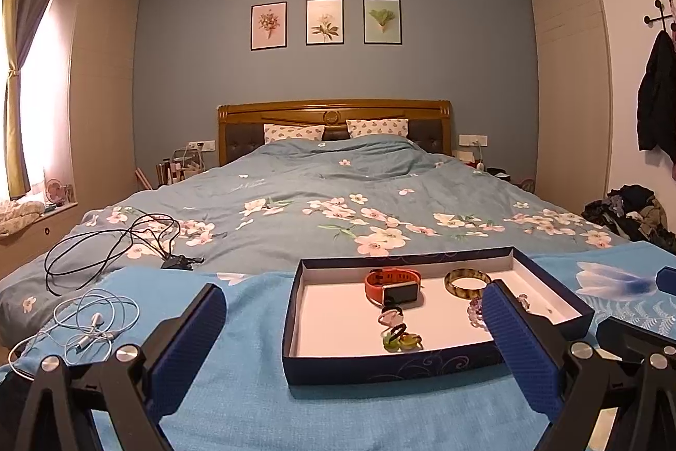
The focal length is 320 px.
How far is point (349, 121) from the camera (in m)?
2.24
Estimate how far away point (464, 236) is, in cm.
75.0
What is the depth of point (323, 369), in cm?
21.9
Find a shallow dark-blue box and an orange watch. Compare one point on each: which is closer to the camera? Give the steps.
Shallow dark-blue box: pixel (381, 371), depth ≈ 22.2 cm
Orange watch: pixel (394, 286), depth ≈ 33.4 cm
Comparison: 22.2 < 33.4
Closer: shallow dark-blue box
